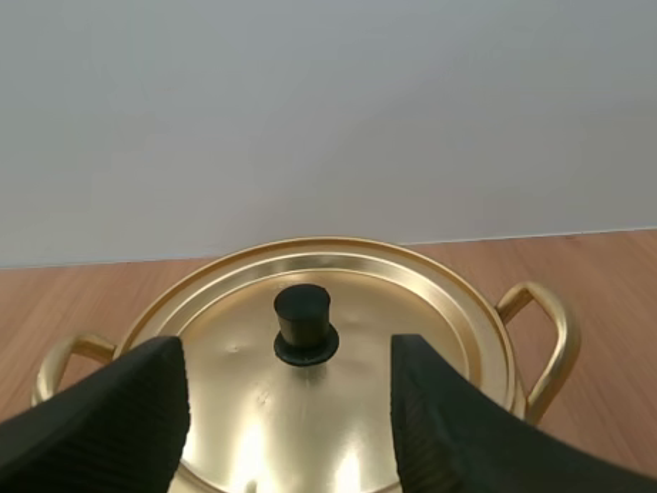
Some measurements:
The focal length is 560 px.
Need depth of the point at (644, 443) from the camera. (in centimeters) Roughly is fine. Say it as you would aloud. twenty-seven centimetres
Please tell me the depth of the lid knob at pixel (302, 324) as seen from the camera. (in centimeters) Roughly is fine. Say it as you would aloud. twenty-one centimetres
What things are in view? A lidded pot with two handles sits on a wooden surface in front of a plain wall, with two gripper fingers at the bottom.
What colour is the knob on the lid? The knob is black.
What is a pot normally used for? Cooking food
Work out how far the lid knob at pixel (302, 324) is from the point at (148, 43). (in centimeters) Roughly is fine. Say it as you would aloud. twenty-four centimetres
